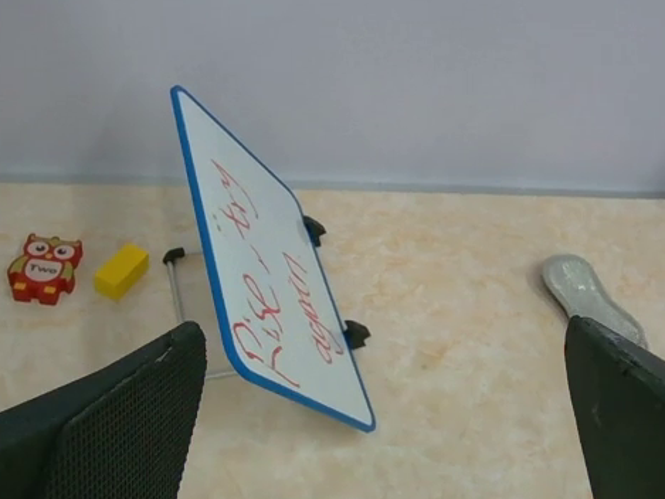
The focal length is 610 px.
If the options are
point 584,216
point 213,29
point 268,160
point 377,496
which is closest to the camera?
point 377,496

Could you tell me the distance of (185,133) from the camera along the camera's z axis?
1.694 ft

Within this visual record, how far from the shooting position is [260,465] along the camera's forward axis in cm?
52.3

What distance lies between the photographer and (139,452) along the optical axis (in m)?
0.111

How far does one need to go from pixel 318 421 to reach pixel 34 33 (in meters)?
0.451

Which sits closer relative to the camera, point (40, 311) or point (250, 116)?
point (40, 311)

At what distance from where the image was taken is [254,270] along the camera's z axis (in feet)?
1.601

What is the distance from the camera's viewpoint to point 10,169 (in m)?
0.701

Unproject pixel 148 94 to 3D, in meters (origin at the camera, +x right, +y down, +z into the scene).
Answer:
(-0.194, -0.165, 0.670)

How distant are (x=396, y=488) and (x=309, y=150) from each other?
0.416m

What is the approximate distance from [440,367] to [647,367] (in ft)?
1.772

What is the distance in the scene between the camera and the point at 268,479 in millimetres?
517

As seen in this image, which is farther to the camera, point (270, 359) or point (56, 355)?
point (56, 355)

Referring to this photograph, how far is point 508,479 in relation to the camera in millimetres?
559

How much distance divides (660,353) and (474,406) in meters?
0.276

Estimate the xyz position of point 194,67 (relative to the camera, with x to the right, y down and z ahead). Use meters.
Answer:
(-0.143, -0.191, 0.658)

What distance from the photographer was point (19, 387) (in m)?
0.529

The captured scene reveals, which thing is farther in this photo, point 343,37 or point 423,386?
point 343,37

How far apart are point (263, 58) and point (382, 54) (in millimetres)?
133

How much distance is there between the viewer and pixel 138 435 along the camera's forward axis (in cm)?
11.1

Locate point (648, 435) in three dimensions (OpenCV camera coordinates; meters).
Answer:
(0.052, 0.031, 0.096)

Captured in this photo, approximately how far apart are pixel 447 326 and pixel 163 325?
0.969ft

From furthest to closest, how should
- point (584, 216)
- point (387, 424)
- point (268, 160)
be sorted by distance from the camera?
point (584, 216) → point (268, 160) → point (387, 424)
